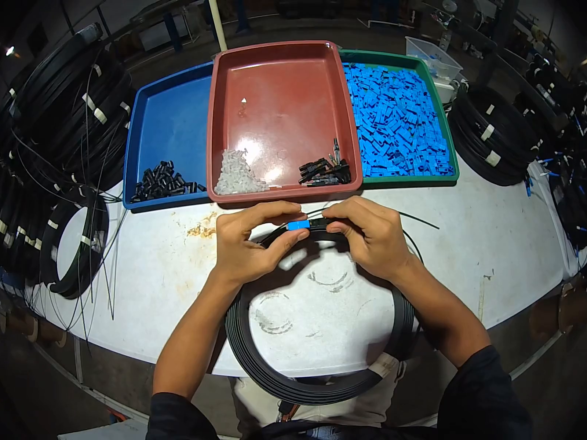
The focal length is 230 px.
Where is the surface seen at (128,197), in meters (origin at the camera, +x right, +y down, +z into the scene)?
(-0.361, -0.050, 0.398)

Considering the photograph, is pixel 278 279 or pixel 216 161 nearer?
pixel 278 279

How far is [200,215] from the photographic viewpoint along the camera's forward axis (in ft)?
1.307

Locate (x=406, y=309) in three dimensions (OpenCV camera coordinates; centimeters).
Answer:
(15.8, 12.5, 27.1)

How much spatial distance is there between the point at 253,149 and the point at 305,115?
0.415 ft

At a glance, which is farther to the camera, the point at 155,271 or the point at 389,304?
the point at 155,271

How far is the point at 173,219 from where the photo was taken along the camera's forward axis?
15.77 inches

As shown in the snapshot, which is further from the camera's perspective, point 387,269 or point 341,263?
point 341,263

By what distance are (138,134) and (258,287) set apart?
1.489ft

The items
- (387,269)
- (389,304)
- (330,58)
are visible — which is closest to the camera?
(387,269)

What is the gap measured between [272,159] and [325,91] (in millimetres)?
189

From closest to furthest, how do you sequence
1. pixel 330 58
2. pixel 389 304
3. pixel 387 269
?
pixel 387 269
pixel 389 304
pixel 330 58

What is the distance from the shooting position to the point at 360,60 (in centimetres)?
40.4

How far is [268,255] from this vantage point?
250 mm

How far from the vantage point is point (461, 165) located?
1.368 ft

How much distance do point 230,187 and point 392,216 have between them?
0.276 metres

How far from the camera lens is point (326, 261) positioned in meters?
0.349

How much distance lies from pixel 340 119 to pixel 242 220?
11.65 inches

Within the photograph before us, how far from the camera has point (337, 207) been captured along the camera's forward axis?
24.7 cm

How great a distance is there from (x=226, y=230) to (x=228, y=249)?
2.5cm

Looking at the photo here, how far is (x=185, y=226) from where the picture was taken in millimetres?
389

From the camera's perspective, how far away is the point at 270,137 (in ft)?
1.383

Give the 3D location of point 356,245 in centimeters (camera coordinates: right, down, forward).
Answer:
(7.4, 2.9, 25.6)
